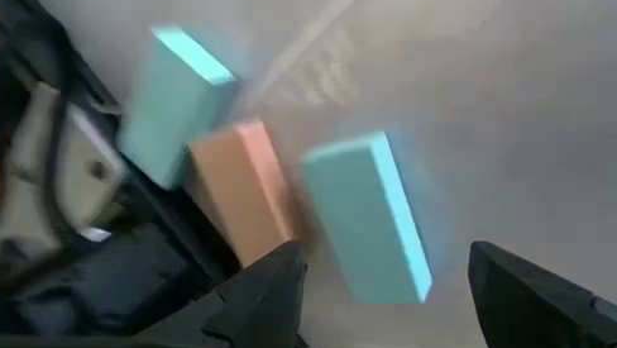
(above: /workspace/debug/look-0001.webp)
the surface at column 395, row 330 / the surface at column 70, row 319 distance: 127 mm.
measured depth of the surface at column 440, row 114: 130 mm.
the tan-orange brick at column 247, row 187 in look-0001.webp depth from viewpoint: 158 mm.
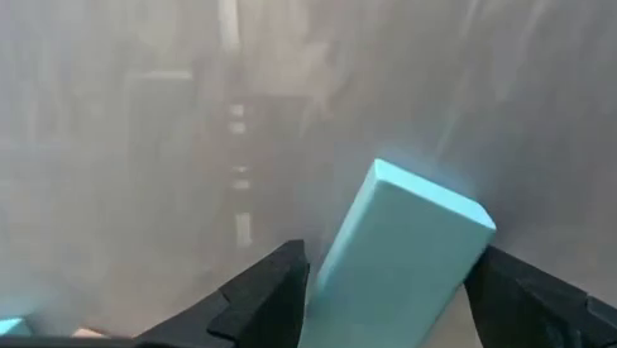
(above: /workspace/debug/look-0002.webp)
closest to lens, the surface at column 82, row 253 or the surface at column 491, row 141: The surface at column 491, row 141.
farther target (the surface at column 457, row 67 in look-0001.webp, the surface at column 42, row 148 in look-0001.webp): The surface at column 42, row 148 in look-0001.webp.
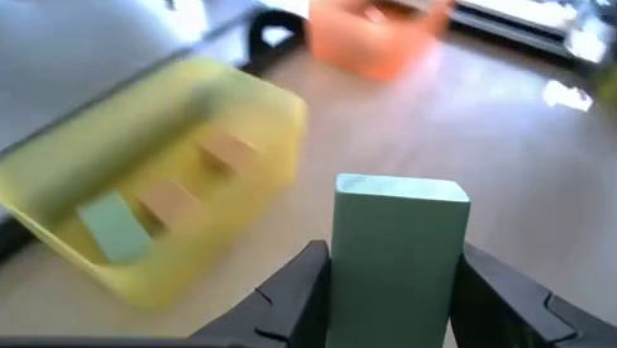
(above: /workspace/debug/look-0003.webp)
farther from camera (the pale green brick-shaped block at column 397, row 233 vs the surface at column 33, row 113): The surface at column 33, row 113.
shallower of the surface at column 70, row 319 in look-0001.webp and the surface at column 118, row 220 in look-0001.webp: The surface at column 70, row 319 in look-0001.webp.
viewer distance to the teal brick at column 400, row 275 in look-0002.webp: 94 mm.
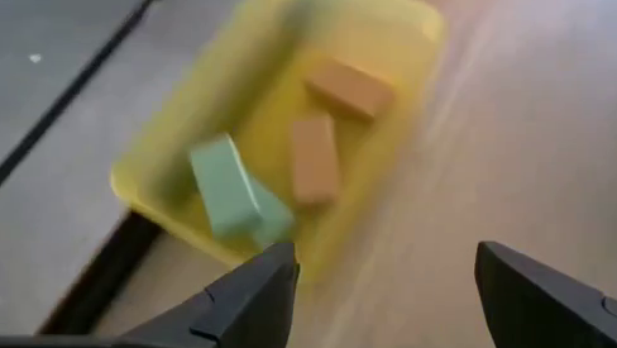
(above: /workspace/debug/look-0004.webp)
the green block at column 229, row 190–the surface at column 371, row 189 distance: 93 mm.
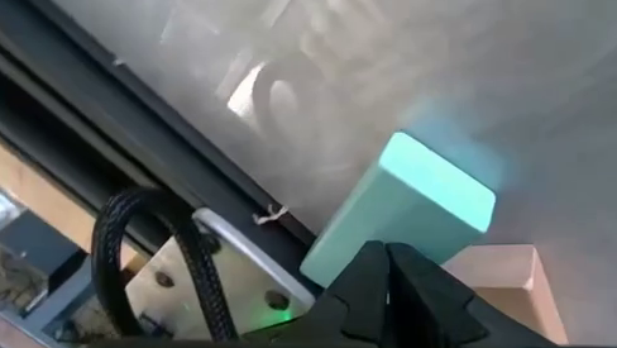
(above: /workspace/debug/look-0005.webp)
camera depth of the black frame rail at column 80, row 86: 129 mm.
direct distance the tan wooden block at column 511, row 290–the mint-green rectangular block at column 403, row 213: 35 mm.
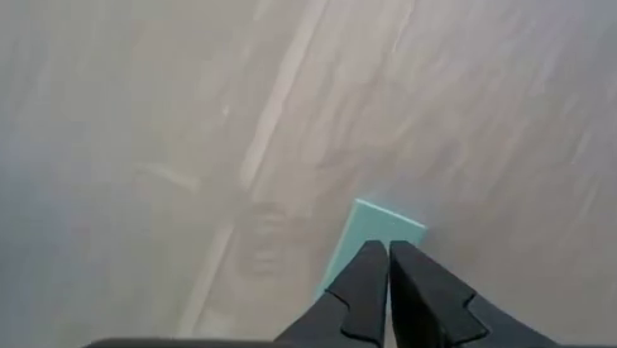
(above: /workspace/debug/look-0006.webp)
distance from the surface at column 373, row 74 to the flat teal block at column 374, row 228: 63 mm.
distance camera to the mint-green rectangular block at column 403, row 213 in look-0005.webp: 100 mm.
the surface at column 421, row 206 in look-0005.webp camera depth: 97 mm.
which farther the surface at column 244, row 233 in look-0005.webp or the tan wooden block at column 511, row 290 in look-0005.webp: The surface at column 244, row 233 in look-0005.webp.
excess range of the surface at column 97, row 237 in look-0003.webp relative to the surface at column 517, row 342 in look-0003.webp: 226 mm.
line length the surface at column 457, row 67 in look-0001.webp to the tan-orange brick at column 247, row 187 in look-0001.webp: 86 mm.
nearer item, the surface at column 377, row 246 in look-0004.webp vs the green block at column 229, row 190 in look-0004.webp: The green block at column 229, row 190 in look-0004.webp.
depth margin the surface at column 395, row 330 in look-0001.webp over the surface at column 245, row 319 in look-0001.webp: 107 mm.
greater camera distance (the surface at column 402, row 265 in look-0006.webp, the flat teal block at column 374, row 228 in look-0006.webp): The flat teal block at column 374, row 228 in look-0006.webp.
